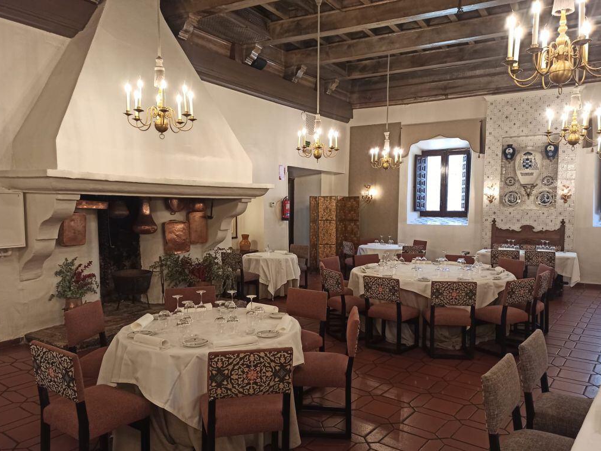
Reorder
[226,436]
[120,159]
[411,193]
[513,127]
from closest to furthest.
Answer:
[226,436], [120,159], [513,127], [411,193]

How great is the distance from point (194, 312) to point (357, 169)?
348 inches

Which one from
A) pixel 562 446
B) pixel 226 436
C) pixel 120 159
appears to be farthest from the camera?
pixel 120 159

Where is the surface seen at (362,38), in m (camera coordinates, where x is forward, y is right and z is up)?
(8.95, 1.24, 3.73)

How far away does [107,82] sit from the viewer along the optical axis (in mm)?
5340

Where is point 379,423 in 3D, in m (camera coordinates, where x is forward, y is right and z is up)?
(3.69, 0.65, -1.63)

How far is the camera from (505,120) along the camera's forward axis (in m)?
10.2

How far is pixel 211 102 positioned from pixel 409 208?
6.66m

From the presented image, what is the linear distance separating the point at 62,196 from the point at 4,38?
200 cm

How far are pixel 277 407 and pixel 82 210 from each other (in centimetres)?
452

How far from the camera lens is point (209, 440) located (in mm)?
2674

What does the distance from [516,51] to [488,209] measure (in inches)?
308

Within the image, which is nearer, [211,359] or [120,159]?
[211,359]

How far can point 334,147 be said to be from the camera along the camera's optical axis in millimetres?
5941

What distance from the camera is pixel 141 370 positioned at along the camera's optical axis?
303cm

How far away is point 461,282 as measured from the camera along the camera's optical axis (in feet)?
16.7

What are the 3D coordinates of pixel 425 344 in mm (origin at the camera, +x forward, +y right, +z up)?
(5520, 1547, -1462)

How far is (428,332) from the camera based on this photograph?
5741mm

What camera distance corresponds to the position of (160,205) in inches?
272

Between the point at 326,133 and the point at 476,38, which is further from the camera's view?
the point at 326,133

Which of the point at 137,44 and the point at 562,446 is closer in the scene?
the point at 562,446

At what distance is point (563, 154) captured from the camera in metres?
9.62

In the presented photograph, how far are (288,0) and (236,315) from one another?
5802 millimetres
